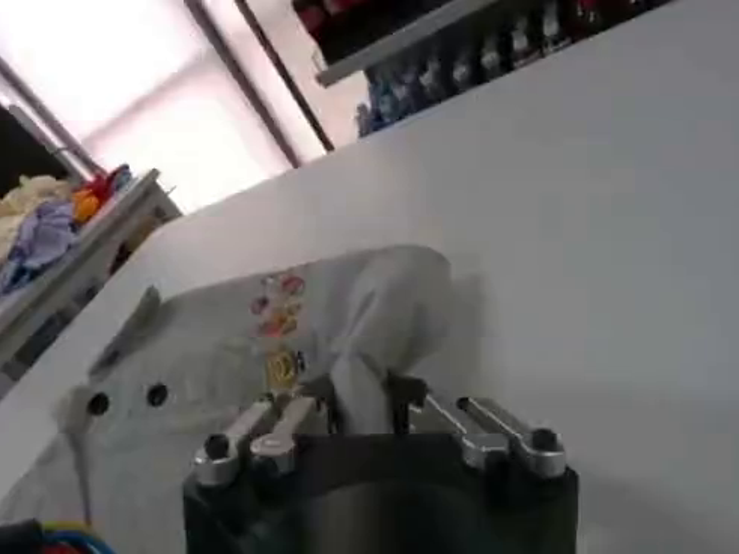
Q1. Relative to the camera, is pixel (598, 125) nearer than pixel (35, 130)? (yes/no)
A1. Yes.

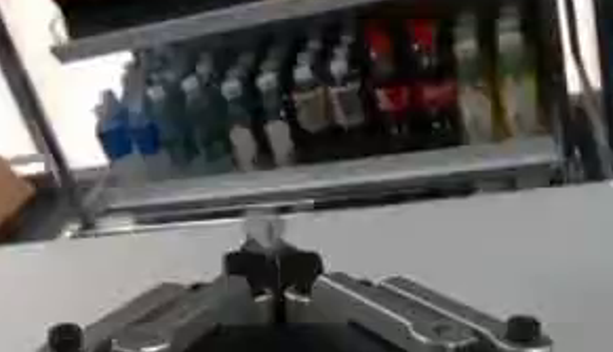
Q2. Relative to the camera, is pixel (178, 161) nearer than pixel (521, 171)? (yes/no)
A2. No.

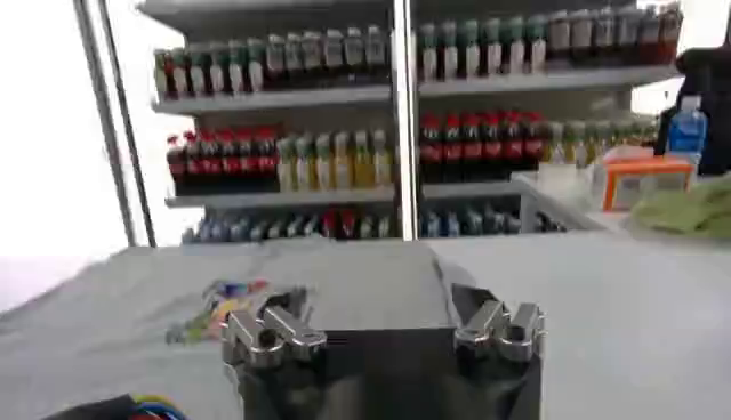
Q3. Relative to the camera, is pixel (609, 344) nearer than pixel (492, 49)? (yes/no)
A3. Yes.

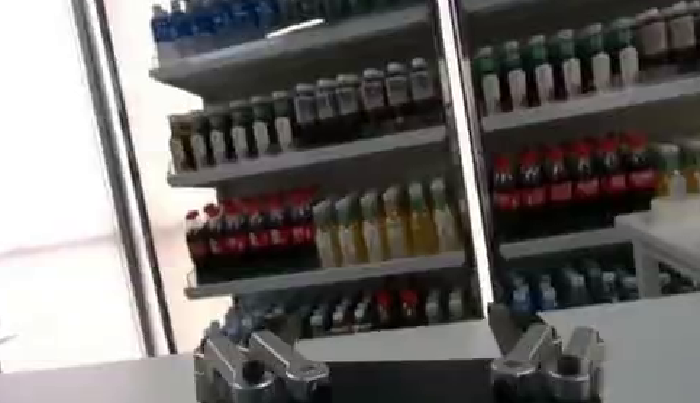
Q4. Relative to the camera, is pixel (634, 395) nearer than pixel (463, 196)? (yes/no)
A4. Yes.

